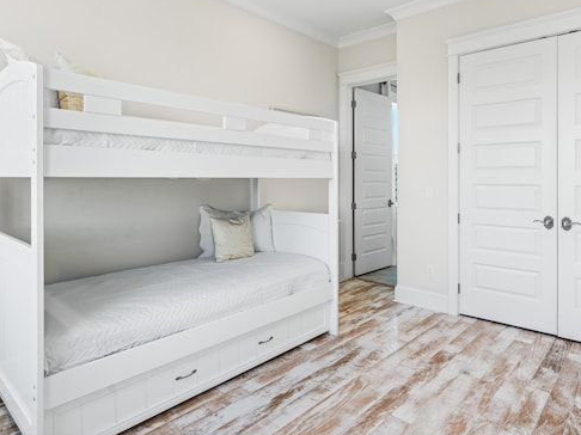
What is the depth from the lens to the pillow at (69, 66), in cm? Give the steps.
Edges: (60, 53), (63, 109)
Physical size across the view ~ 26.1 cm
Size in the image = sqrt((63 - 60)**2 + (109 - 53)**2) = 56 px
Focal length ~ 390 px
Distance from the camera = focal length * physical size / size in the image = 390 * 26.1 / 56 = 181.8 cm
